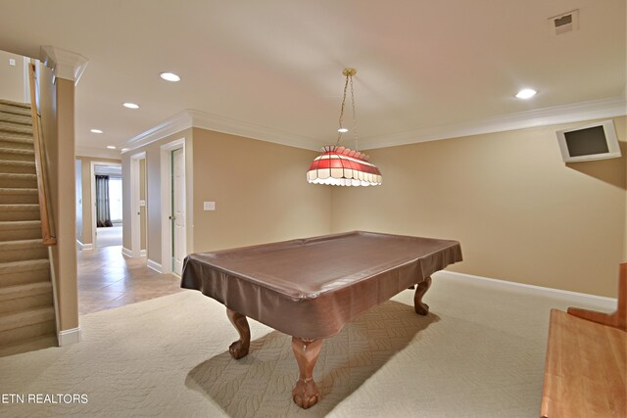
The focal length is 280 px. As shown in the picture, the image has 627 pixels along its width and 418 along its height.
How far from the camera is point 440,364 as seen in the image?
6.98 ft

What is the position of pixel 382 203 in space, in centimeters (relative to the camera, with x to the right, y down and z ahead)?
(124, -11, 508)

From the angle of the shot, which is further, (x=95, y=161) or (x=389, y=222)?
(x=95, y=161)

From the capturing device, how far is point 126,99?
3203mm

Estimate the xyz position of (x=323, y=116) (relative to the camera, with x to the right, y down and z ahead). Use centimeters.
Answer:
(14, -127, 390)

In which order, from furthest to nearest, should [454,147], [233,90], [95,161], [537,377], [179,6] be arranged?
[95,161] → [454,147] → [233,90] → [537,377] → [179,6]

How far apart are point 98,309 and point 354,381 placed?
114 inches

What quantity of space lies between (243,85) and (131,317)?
2.63 m

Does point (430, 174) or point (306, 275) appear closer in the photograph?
point (306, 275)

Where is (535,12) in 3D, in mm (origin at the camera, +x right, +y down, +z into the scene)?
(1336, -1186, 1704)

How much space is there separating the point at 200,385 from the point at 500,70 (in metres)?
3.43

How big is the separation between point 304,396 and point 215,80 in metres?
2.70

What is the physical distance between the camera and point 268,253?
2555 millimetres

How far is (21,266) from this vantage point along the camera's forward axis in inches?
101

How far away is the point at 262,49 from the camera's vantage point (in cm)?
214

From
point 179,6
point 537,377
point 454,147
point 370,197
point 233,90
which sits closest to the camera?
point 179,6

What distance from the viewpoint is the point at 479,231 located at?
4102mm

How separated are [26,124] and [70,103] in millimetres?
2547

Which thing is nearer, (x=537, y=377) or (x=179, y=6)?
(x=179, y=6)

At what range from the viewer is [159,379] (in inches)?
76.4

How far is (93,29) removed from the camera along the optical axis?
1.91 m

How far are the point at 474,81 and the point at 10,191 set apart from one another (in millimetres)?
4912

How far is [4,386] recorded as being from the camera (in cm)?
184
